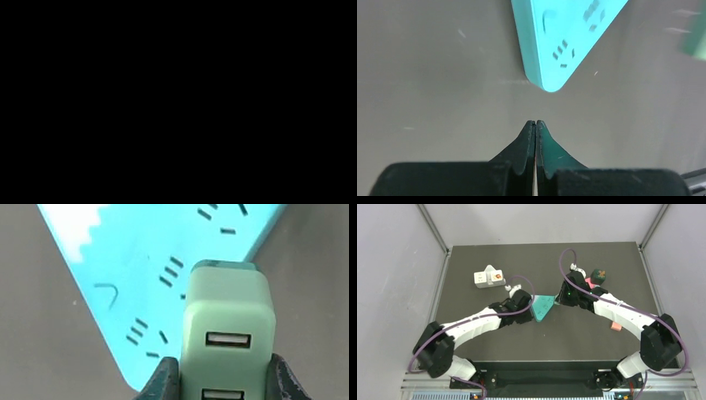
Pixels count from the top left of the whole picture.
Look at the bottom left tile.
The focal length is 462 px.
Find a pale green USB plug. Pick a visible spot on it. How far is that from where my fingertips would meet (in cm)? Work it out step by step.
Where the fingertips would meet: at (227, 366), depth ≈ 14.9 cm
Pale green USB plug: at (229, 359), depth ≈ 13.0 cm
Forward = object depth - fingertip depth = 13.0 - 14.9 = -1.9 cm
Right of the fingertips ≈ 0.1 cm
Down from the fingertips ≈ -0.5 cm
Total distance = √(forward² + right² + down²) = √((-1.9)² + 0.1² + (-0.5)²) = 2.0 cm
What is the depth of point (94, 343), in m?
0.313
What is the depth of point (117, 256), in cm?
24.7
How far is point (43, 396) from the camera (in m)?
0.343
